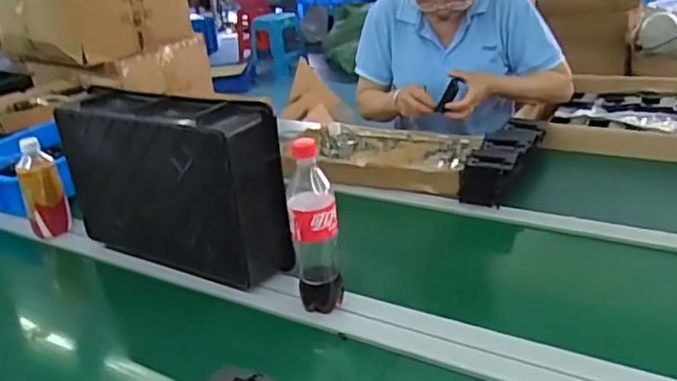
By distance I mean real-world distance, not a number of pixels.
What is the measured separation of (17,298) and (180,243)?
651 millimetres

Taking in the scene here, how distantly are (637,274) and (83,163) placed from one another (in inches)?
41.91

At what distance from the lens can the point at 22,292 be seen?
4.556 feet

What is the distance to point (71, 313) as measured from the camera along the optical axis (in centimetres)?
124.8

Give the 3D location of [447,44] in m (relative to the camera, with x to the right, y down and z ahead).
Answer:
(0.270, -0.360, 1.564)

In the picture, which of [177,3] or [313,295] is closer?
[313,295]

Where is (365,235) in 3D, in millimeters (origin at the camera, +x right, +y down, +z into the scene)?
(71, 119, 1671)

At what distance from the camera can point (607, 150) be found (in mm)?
1360

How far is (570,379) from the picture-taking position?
0.72 meters

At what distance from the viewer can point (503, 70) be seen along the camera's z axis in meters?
1.54

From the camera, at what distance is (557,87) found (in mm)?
1567

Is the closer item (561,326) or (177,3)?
(561,326)

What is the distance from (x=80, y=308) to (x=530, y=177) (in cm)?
98.8

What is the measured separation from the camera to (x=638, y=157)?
1.33 meters

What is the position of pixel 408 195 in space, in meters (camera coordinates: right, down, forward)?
(0.133, 0.009, 1.197)

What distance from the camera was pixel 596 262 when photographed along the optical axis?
1.34 meters

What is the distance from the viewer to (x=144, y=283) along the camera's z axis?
116.4 centimetres

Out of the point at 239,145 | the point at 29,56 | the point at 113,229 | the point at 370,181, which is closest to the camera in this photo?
the point at 239,145

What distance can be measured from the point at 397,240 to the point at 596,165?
53.0cm

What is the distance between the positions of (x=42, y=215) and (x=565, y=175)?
108.2cm

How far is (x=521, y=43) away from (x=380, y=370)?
3.317 feet

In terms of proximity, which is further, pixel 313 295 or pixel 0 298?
pixel 0 298

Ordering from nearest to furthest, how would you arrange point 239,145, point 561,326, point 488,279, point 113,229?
1. point 239,145
2. point 113,229
3. point 561,326
4. point 488,279
